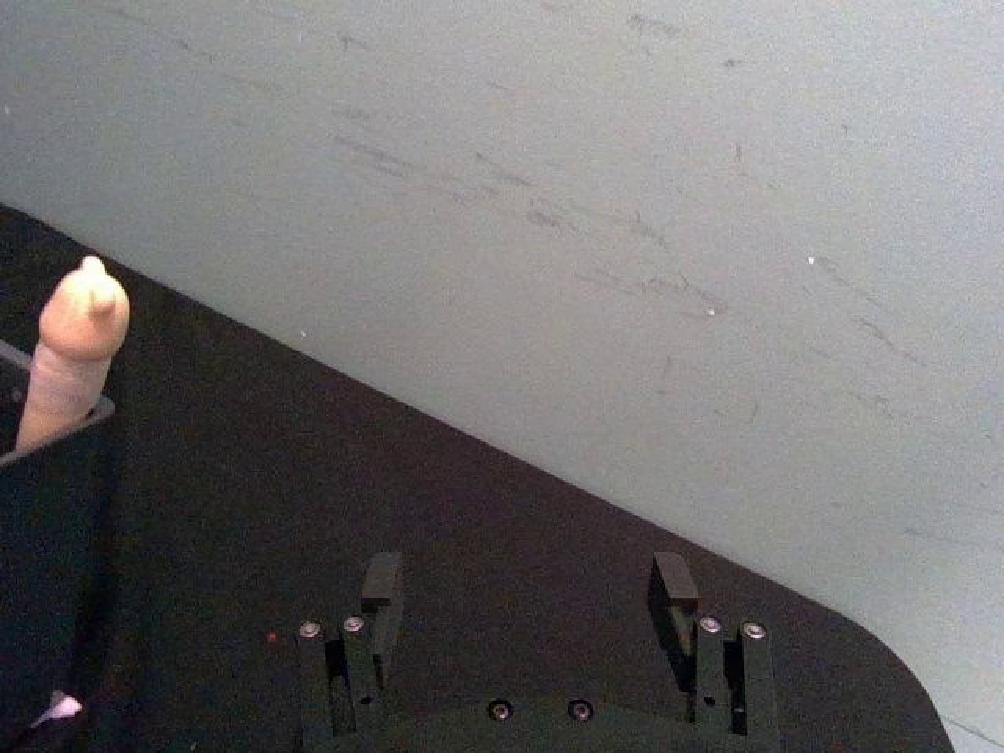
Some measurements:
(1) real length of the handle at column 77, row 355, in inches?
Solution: 1.8
